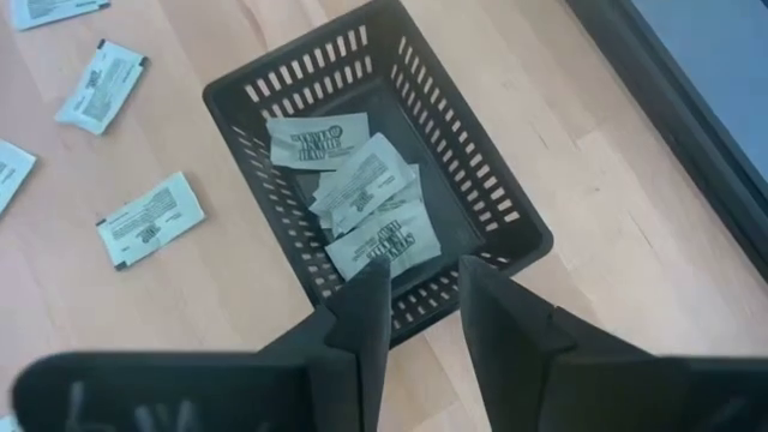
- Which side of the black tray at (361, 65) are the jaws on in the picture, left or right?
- Right
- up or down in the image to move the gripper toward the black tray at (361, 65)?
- Up
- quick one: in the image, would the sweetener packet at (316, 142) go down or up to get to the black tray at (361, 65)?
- Up
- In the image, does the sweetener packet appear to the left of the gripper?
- Yes
